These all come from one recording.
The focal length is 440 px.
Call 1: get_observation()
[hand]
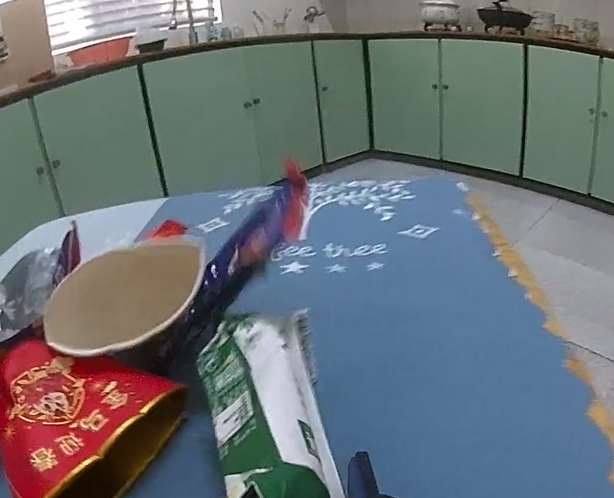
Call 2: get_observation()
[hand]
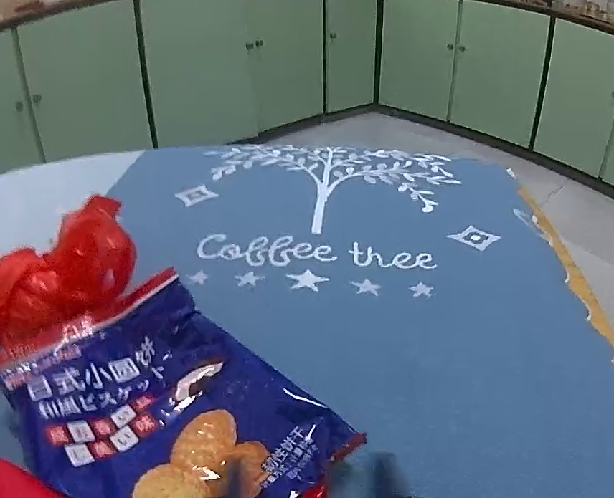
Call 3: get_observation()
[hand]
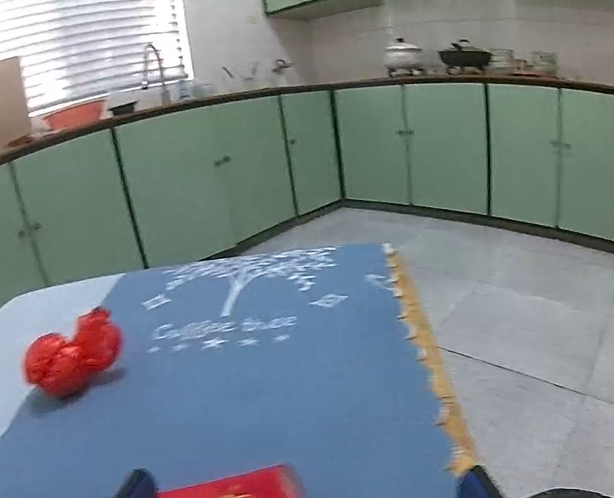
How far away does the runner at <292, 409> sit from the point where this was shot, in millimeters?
264
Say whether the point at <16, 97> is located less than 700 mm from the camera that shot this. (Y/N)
N.
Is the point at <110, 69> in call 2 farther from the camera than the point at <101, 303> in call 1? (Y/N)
Y.
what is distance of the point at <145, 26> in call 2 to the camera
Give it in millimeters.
1383
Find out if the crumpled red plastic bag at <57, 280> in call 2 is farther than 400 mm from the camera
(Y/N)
N.
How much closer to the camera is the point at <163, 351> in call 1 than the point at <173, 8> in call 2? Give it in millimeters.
1234
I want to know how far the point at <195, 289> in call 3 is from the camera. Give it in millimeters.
465
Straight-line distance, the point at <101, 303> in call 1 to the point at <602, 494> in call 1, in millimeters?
237
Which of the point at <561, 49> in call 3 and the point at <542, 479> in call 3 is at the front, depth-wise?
point at <542, 479> in call 3
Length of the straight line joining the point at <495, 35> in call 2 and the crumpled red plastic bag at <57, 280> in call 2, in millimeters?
2217
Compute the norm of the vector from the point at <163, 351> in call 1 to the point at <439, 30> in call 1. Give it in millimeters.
2638
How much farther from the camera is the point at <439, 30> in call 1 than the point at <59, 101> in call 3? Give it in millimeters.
392
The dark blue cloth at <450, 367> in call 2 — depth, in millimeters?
172
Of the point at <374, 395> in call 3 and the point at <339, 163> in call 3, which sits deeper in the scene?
point at <339, 163> in call 3
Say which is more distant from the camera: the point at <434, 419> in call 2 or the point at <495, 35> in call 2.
point at <495, 35> in call 2
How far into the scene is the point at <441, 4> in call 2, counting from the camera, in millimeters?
1940
